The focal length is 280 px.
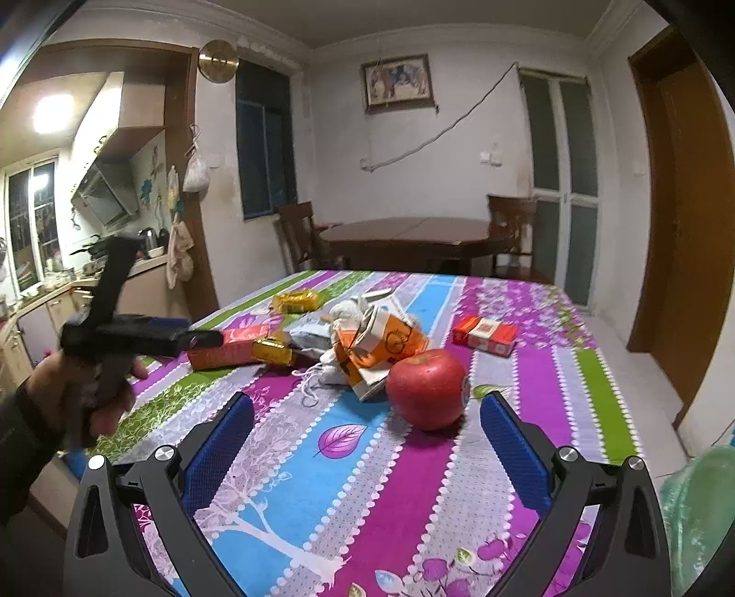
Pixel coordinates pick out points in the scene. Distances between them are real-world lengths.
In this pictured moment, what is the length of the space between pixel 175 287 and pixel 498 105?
2.618 m

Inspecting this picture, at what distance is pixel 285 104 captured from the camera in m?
1.915

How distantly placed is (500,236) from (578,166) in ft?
4.454

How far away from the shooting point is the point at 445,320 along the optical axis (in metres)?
0.449

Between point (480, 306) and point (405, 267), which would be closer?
point (480, 306)

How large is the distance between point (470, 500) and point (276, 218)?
2137 mm

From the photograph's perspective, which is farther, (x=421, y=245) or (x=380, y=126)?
(x=380, y=126)

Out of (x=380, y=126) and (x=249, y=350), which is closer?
(x=249, y=350)

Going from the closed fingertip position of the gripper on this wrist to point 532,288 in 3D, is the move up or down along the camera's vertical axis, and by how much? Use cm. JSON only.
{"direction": "up", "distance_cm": 9.4}

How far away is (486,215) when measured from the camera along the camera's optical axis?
1.955 metres

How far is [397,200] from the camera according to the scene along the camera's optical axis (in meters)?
2.164

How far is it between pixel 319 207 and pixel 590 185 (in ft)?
7.852

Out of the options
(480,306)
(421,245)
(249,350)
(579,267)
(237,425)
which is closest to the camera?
(237,425)

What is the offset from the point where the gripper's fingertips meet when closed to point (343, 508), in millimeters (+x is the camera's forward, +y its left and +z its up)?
(38, 18, -103)

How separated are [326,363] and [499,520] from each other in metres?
0.233

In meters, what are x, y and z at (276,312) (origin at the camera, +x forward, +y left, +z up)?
(0.526, 0.176, 0.002)

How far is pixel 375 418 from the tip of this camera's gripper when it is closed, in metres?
0.141

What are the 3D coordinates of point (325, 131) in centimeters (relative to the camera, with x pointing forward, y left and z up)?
(210.6, 37.3, 161.7)

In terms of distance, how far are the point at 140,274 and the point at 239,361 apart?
4.697 ft

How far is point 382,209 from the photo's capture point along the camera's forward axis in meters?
2.236

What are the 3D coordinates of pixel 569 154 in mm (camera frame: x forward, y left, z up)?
(1529, -1595, 1259)

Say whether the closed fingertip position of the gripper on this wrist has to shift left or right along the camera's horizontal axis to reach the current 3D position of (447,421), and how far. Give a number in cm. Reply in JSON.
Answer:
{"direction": "right", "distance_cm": 6.6}

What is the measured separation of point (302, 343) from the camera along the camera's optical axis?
0.347 metres

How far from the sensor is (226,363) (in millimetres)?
351

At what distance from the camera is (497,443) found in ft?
0.318

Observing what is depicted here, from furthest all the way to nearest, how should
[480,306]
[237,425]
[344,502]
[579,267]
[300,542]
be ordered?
[579,267], [480,306], [344,502], [300,542], [237,425]

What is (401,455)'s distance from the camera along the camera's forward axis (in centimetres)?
21.0
